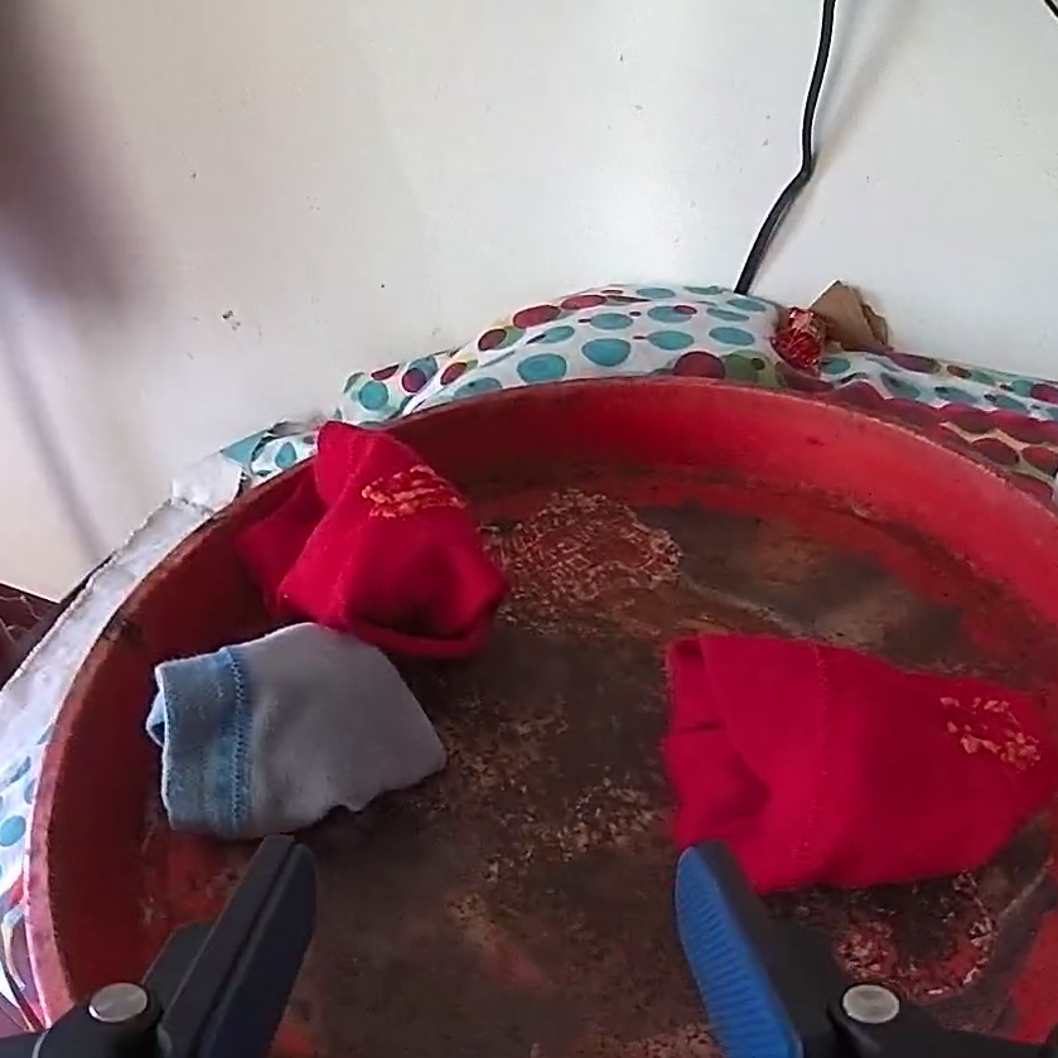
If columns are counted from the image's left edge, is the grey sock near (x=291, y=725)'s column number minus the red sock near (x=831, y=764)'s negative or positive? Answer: Negative.
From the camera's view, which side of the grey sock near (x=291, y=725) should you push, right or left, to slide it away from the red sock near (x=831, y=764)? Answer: Right.
